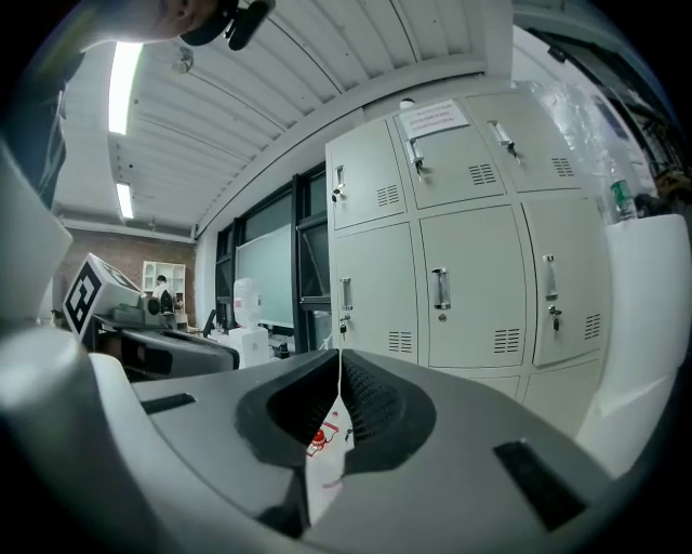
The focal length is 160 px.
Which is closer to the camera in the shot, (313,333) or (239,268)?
(313,333)

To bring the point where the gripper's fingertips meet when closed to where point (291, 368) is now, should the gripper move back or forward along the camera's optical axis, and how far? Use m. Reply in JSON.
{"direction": "back", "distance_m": 0.027}

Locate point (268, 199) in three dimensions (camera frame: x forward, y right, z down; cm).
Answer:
(225.2, -114.9, -108.8)

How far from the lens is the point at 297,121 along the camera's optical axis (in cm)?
136.3

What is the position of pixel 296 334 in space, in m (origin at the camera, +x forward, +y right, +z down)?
(1.581, -0.485, 0.660)

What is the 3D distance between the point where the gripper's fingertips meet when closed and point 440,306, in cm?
39.0

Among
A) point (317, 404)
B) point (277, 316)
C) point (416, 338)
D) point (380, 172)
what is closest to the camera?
point (317, 404)

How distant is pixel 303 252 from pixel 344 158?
4.076ft

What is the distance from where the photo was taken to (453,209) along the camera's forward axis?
1.254 feet

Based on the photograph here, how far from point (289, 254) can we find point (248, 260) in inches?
42.60

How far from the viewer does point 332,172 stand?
2.012ft

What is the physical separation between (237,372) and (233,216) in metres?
3.548

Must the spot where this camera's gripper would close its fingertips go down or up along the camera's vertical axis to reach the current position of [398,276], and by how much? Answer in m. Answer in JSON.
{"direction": "up", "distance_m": 0.037}

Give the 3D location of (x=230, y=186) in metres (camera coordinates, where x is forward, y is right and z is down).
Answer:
(2.151, -1.822, -1.358)

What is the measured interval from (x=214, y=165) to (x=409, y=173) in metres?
2.587

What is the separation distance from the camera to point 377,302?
0.485 meters

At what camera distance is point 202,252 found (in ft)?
9.911

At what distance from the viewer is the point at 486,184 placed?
33.2cm

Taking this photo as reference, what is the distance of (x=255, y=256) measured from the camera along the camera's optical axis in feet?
7.628

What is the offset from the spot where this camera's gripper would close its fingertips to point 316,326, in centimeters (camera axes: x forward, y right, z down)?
(166.7, -30.5, 57.3)

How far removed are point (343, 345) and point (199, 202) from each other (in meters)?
3.684

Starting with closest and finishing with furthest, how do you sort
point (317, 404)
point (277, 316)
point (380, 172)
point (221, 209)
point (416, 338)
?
point (317, 404), point (416, 338), point (380, 172), point (277, 316), point (221, 209)

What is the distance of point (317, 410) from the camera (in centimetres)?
7.9

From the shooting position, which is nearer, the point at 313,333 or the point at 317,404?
the point at 317,404

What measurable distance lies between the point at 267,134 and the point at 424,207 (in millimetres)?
2032

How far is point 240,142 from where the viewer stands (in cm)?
143.6

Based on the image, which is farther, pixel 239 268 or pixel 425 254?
pixel 239 268
